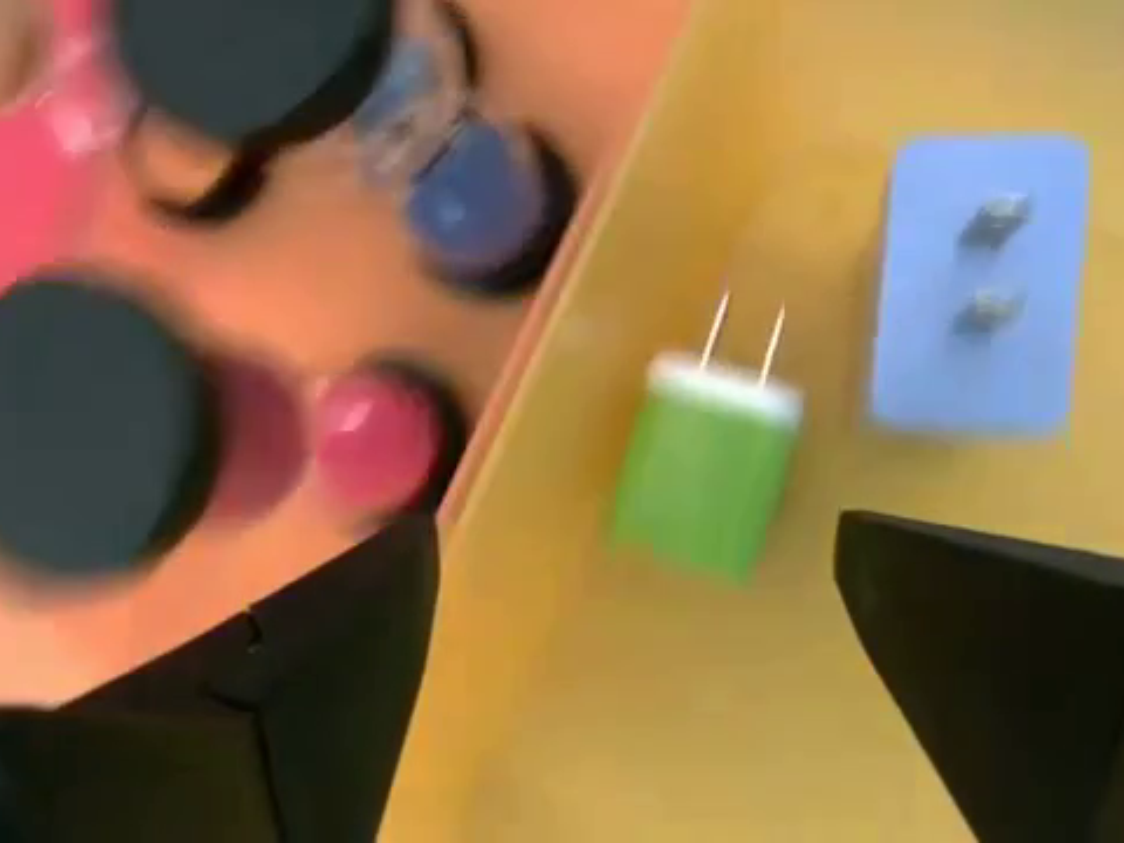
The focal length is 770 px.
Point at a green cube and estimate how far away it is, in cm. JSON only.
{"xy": [708, 464], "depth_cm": 14.7}
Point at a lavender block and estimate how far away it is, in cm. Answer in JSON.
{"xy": [979, 279], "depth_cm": 11.4}
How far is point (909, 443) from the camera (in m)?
0.168
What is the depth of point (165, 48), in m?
0.104
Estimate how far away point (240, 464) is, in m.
0.109
